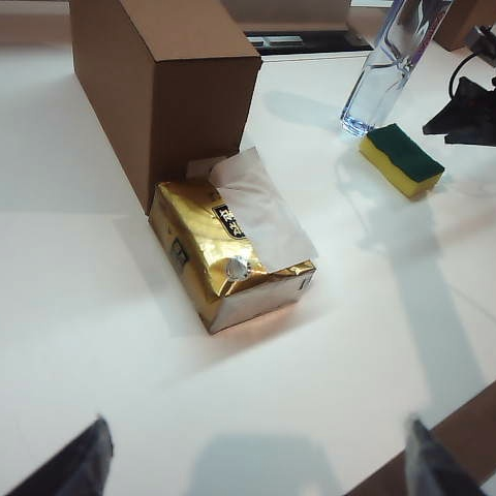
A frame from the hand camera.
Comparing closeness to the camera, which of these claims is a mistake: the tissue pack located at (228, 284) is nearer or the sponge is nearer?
The sponge is nearer
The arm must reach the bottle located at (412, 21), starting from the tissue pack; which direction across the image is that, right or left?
Right
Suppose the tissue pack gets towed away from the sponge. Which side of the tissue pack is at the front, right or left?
Left
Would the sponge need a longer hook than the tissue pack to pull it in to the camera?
Yes
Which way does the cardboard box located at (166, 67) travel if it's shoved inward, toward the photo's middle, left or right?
Right
